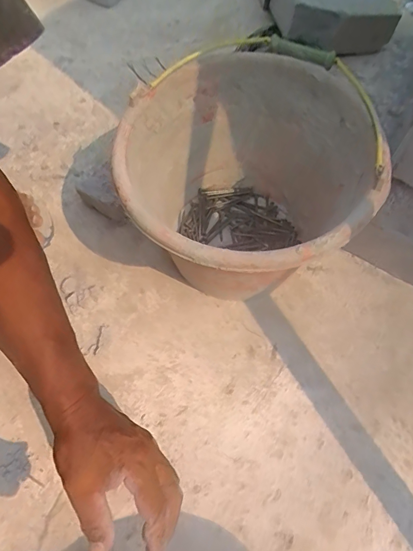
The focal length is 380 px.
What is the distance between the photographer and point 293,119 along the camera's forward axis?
472 millimetres

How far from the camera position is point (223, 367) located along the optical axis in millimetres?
473

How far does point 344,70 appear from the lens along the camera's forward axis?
426mm

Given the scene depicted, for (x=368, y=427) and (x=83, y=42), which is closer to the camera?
(x=368, y=427)

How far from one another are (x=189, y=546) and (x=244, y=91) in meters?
0.512

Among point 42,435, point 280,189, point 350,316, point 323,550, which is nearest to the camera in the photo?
point 323,550

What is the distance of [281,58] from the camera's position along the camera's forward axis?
42.4cm

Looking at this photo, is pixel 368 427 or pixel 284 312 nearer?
pixel 368 427

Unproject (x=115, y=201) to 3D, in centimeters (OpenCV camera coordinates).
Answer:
(-12.9, -10.5, 53.7)

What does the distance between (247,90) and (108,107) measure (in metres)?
0.320

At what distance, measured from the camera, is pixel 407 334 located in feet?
1.600

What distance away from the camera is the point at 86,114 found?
2.192ft

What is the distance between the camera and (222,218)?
0.565 metres

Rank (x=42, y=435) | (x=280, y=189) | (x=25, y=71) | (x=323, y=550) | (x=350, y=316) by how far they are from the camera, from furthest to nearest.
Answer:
(x=25, y=71) → (x=280, y=189) → (x=350, y=316) → (x=42, y=435) → (x=323, y=550)

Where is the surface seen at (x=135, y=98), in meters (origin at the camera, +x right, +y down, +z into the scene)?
(-0.075, -0.188, 0.403)

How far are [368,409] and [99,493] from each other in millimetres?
319

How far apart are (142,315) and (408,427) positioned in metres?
0.349

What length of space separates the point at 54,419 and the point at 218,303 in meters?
0.256

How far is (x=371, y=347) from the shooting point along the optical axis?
48.0 cm

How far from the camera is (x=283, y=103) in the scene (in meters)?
0.459

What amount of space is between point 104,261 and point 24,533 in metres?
0.326

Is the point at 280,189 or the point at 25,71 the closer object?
the point at 280,189

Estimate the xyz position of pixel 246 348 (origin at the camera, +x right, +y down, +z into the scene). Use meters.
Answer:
(0.051, 0.093, 0.482)
